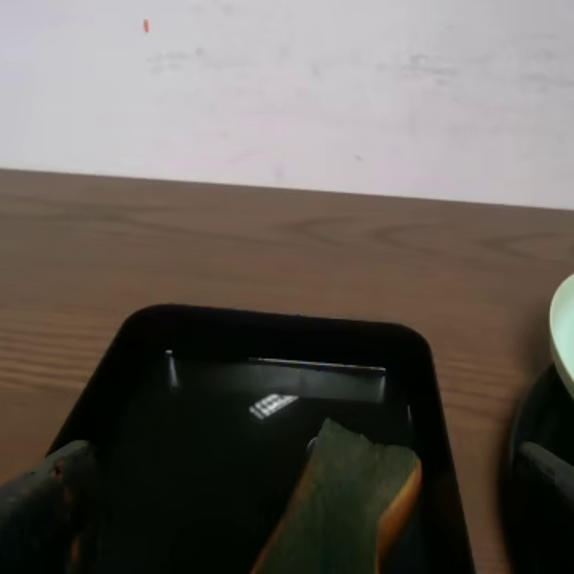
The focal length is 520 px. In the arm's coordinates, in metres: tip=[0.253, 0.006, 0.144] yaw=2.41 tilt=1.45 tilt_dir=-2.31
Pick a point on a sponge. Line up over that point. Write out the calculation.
Sponge: pixel (346, 495)
Where the gripper would land: below the picture
Gap right in the picture: about 0.029 m
Gap up in the picture: about 0.090 m
Picture right, in the arm's axes = (cos(yaw), sin(yaw)) = (cos(2.41), sin(2.41)) = (-0.744, 0.668)
Picture up, in the arm's axes = (-sin(yaw), cos(yaw)) = (-0.668, -0.744)
Move = gap right * picture right + gap up * picture up = 0.029 * (-0.744, 0.668) + 0.090 * (-0.668, -0.744) = (-0.082, -0.048) m
Goal = tip + move = (0.253, 0.006) + (-0.082, -0.048) = (0.171, -0.042) m
Length of the move = sqrt((-0.082)^2 + (-0.048)^2) = 0.095 m
Lined up before the move (within 0.02 m)? 0.095 >= 0.02, so no
